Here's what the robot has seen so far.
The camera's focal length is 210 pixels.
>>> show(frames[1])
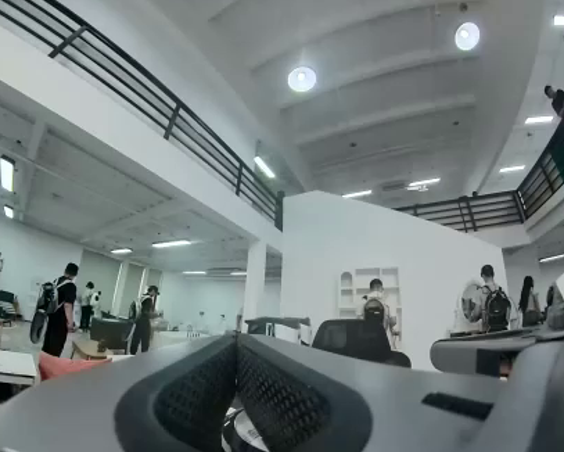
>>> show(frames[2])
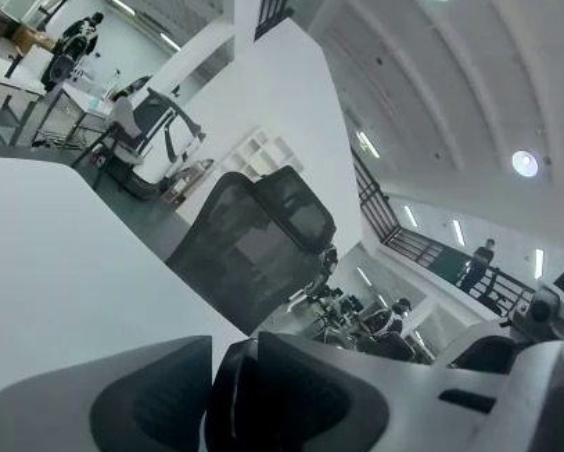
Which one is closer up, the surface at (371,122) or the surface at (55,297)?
That would be the surface at (55,297).
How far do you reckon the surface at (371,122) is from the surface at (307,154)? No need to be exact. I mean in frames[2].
My estimate is 507 cm.
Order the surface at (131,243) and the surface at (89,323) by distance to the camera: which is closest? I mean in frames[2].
The surface at (89,323) is the nearer one.
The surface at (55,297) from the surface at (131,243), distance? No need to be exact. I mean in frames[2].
It's about 21 cm.
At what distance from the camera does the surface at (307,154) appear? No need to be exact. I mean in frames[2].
The camera is 361 cm from the surface at (307,154).
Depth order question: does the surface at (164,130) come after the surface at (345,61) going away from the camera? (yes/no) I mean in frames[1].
No.
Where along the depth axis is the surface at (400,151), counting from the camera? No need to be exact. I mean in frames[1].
Looks like 661 cm.
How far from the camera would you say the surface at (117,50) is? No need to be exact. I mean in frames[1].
Roughly 156 cm.
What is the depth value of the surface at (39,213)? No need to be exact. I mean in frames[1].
Close to 278 cm.
